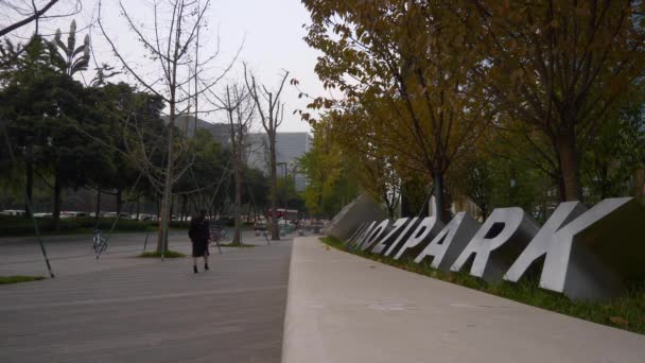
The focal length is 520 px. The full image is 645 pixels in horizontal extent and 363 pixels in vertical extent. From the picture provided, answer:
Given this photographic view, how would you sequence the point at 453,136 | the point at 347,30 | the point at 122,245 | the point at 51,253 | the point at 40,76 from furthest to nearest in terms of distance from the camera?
the point at 40,76 > the point at 122,245 > the point at 51,253 > the point at 453,136 > the point at 347,30

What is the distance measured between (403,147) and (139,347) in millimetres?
9648

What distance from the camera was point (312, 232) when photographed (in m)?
54.8

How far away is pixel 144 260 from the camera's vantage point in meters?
16.3

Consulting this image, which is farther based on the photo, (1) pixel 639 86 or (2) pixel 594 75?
(1) pixel 639 86

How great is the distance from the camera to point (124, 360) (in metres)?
4.05

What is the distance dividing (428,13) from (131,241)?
2796 cm

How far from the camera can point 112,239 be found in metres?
33.0

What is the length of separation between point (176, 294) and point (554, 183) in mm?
17840

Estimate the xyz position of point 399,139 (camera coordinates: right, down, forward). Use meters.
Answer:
(1.92, -1.05, 13.02)

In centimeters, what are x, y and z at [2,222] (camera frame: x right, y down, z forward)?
(-1976, 252, 3216)

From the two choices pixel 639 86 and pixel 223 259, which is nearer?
pixel 639 86

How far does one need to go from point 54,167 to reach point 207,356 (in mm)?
33368

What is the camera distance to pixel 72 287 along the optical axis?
9195mm

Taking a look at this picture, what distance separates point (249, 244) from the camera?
90.4ft

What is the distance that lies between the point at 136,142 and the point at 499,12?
639 inches

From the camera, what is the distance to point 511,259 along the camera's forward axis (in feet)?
21.1

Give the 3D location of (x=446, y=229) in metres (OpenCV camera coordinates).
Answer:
(2.01, 0.78, 8.45)

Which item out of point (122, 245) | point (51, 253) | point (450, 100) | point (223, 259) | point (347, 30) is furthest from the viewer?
point (122, 245)

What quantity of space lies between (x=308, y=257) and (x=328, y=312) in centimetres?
827

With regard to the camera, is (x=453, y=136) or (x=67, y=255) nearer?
(x=453, y=136)

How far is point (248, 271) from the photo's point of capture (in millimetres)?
12289

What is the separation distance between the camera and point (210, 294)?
26.3 ft
